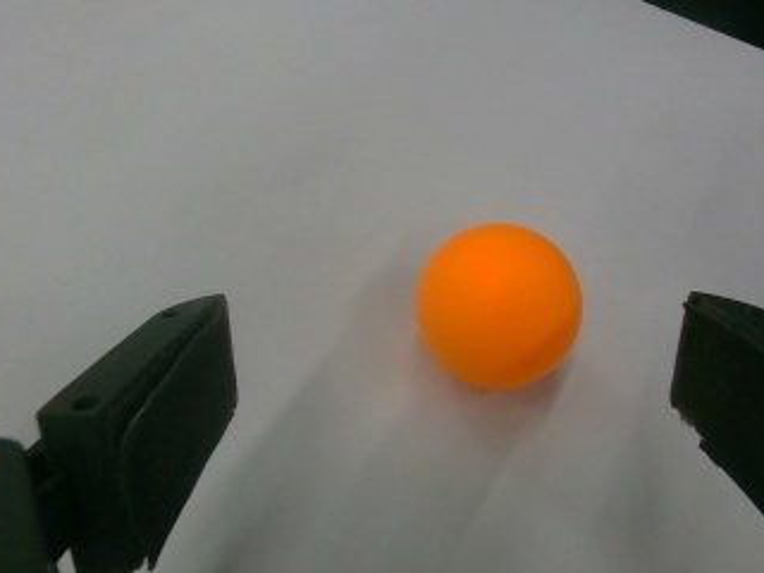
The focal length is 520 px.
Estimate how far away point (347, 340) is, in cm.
14.0
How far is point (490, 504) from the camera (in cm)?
12.0
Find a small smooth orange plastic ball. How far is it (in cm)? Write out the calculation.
Position in the image: (500, 299)
Endpoints: (419, 306), (581, 306)
Apparent span = 581 - 419 = 162 px
Real span: about 3.7 cm
Depth = focal length * real span / apparent span = 520 * 3.7 / 162 = 11.9 cm
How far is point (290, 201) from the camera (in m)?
0.166
